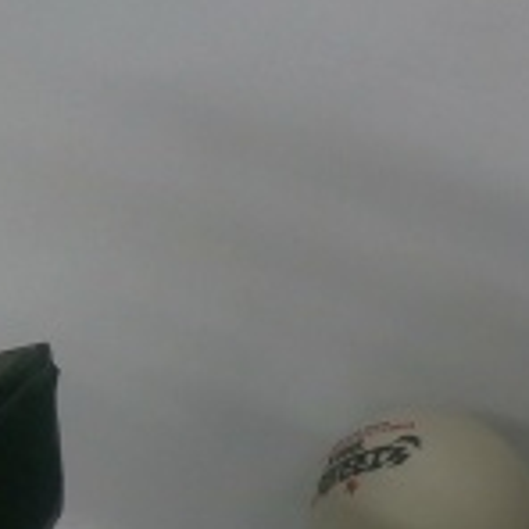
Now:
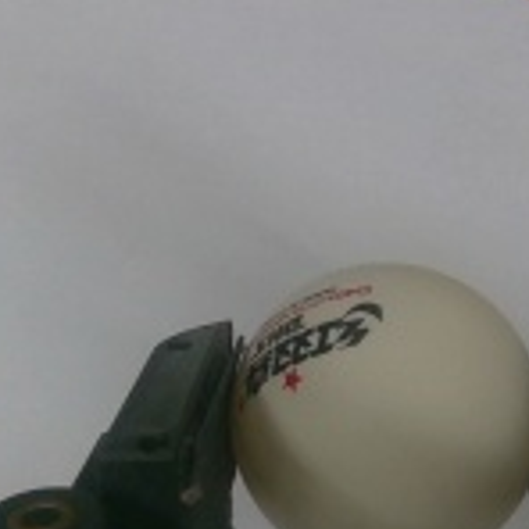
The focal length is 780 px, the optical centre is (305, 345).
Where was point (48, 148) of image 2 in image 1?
out of view
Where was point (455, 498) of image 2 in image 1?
moved
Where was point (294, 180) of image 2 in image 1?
out of view
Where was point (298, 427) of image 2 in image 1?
moved
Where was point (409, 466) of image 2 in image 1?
moved
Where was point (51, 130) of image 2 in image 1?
out of view
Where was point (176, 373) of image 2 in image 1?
on the gripper
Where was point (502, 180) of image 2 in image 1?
out of view
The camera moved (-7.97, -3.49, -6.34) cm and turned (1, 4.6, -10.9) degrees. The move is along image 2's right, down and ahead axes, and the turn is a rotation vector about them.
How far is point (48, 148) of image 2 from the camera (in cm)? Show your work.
Match in image 1: out of view, so can't triangulate
Estimated depth ~ 26.8 cm
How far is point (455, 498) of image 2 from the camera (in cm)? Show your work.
Match in image 1: it moved, so can't triangulate
Estimated depth ~ 8.0 cm
